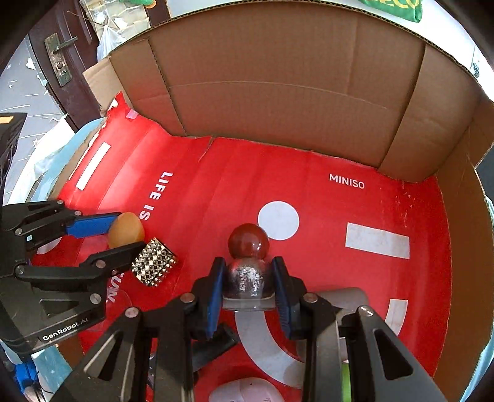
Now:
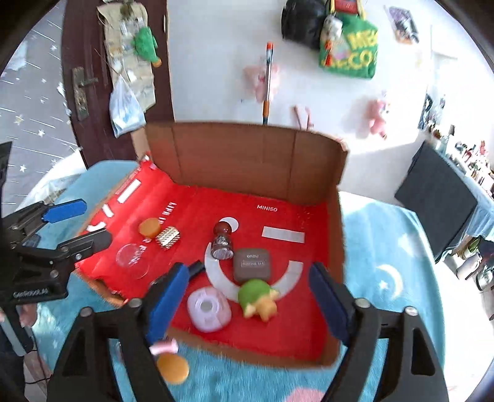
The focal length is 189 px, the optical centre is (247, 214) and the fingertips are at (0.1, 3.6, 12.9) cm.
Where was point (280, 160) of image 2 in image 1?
[383, 94]
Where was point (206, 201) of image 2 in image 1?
[229, 167]
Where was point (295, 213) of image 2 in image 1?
[393, 195]
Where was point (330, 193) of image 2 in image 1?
[452, 167]
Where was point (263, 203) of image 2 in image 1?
[340, 172]
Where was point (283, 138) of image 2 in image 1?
[398, 50]
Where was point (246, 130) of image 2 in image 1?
[315, 20]
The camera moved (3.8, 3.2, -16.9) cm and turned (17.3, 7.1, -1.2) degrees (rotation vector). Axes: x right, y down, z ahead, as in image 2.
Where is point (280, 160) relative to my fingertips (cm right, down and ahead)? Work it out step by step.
Match in image 1: (383, 94)
Lens distortion: too large to triangulate
Depth by eye ≈ 29.1 cm
Right of the camera ≈ 5.2 cm
Down from the camera ≈ -8.6 cm
From the fingertips = (right, down, depth) − fingertips = (5.2, -8.6, 29.1) − (0.1, 3.6, 12.9) = (5.1, -12.2, 16.2) cm
Between the fingers? no
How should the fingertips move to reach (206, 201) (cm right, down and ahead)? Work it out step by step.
Match in image 1: (229, 167)
Lens distortion: small
With the camera's turn undone = (229, 167) rotated by (-17.3, -7.1, 1.2) degrees = (206, 224)
Parallax in y = 224 − 201 = 23 px
Pixels from centre = 224 − 214 = 10 px
Depth = (focal length × move down − pixels from centre × move ahead) ÷ parallax = (189 × 3.2 − 10 × (-16.9)) ÷ 23 = (604.8 − (-169)) ÷ 23 = 773.8 ÷ 23 = 33.6 cm
Right of the camera ≈ -7.5 cm
Down from the camera ≈ -2.3 cm
From the fingertips = (right, down, depth) − fingertips = (-7.5, -2.3, 33.6) − (0.1, 3.6, 12.9) = (-7.6, -5.9, 20.7) cm
Between the fingers? no
